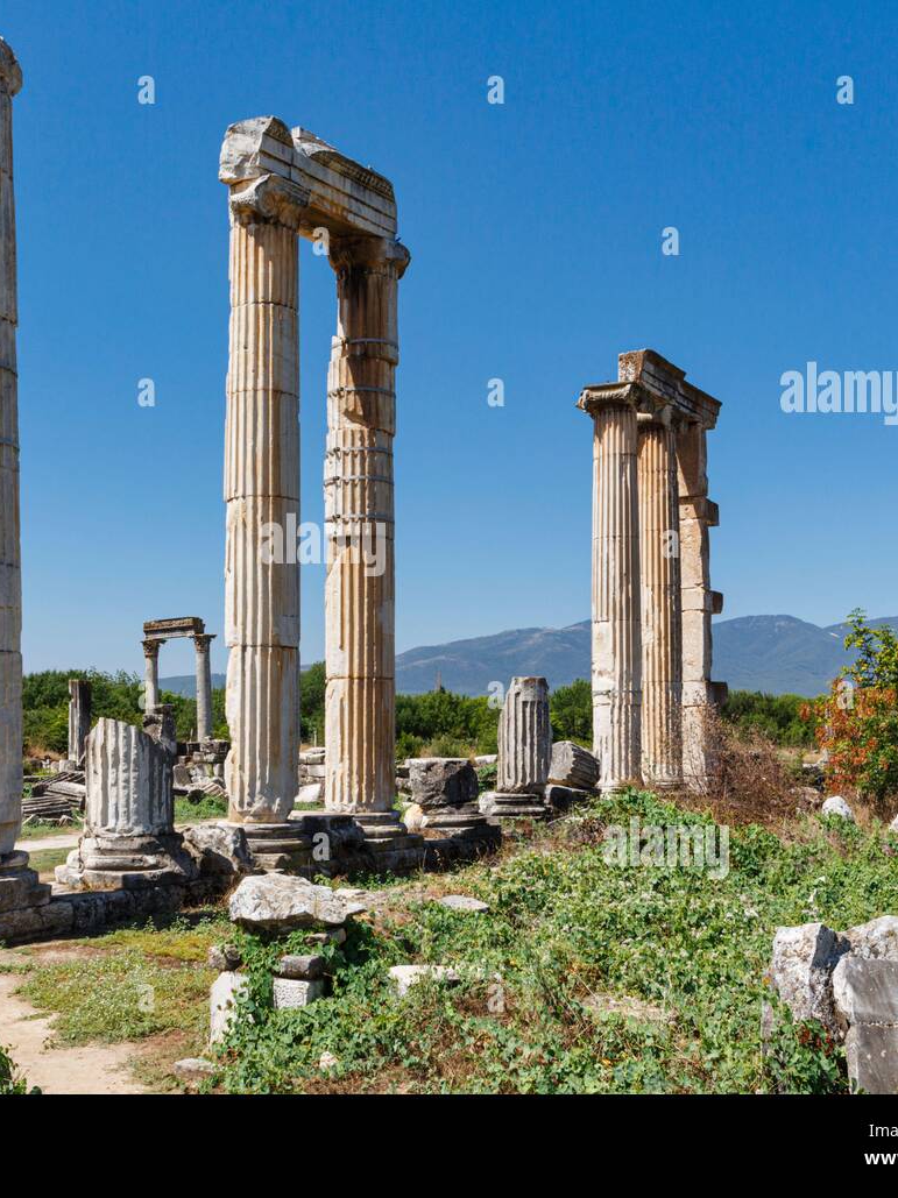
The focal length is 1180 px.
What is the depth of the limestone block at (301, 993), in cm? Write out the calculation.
Edge pixels: (272, 993), (324, 993)
True span ~ 34.0 cm
Span in pixels = 324 - 272 = 52 px
Distance = focal length * true span / span in pixels = 1180 * 34.0 / 52 = 771.5 cm
